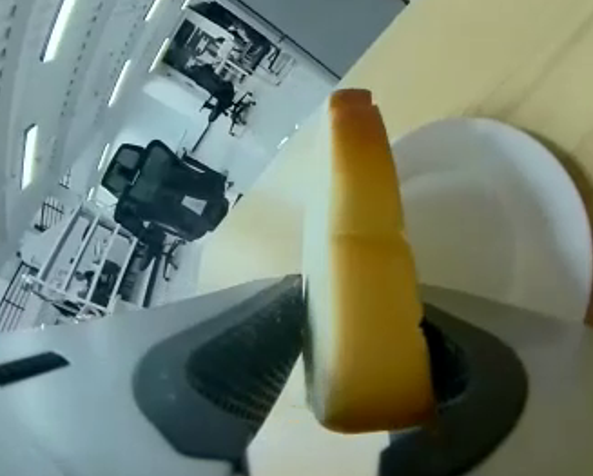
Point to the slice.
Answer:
(361,258)

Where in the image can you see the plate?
[515, 222]

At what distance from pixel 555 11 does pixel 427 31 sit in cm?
12.0

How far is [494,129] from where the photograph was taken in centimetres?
9.7

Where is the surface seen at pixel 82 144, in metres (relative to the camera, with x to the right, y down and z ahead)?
(-4.027, -1.453, 4.274)

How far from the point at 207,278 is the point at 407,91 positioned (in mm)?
335

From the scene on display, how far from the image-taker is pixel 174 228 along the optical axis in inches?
80.11

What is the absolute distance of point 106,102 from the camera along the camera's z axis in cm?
413.8

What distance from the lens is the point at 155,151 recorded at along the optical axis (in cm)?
169.7

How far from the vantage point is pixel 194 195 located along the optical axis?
1979 mm

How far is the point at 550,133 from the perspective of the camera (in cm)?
8.7

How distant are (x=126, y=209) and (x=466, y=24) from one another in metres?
2.10

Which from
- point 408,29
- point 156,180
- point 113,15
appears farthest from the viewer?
point 113,15

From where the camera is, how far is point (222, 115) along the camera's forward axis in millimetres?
4634

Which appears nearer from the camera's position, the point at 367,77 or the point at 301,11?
the point at 367,77

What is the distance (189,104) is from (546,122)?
5.55 metres

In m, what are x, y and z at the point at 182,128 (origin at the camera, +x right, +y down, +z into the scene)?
(-2.213, -1.956, 4.733)

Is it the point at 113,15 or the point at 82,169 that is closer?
the point at 113,15

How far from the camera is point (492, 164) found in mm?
102
